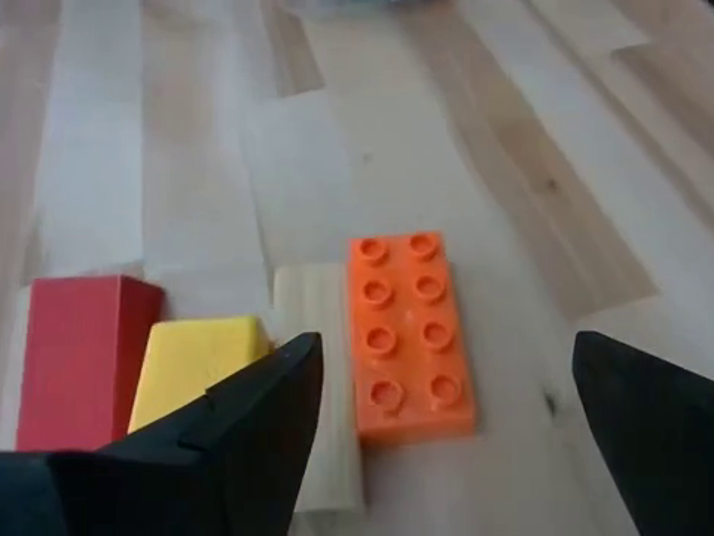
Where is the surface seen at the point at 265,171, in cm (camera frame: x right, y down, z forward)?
(-3.8, -4.1, 21.0)

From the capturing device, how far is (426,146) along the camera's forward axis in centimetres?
21.1

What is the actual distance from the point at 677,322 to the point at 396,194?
0.11m

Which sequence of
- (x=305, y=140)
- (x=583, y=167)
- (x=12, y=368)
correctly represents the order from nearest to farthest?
(x=12, y=368), (x=583, y=167), (x=305, y=140)

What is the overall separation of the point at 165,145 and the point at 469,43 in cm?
16.2

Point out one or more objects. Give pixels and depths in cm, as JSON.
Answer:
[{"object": "orange studded block", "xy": [406, 335], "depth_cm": 13.9}, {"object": "yellow block", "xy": [198, 371], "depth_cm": 12.9}, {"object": "tan block", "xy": [338, 405], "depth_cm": 14.9}, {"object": "red block", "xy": [84, 358], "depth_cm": 14.0}]

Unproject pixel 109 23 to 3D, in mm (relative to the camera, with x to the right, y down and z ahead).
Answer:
(-139, -138, 286)

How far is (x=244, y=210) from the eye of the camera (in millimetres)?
198

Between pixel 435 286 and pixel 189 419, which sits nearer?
pixel 189 419

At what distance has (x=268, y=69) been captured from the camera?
25.1 centimetres

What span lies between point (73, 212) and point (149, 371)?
4.25 inches

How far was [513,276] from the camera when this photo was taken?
0.17 meters

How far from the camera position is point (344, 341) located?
0.529ft

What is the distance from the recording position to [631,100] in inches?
8.63

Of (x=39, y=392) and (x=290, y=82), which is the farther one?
(x=290, y=82)

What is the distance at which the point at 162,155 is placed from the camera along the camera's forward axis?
0.22 metres

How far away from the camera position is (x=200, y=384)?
126mm

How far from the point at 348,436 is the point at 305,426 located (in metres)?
0.06
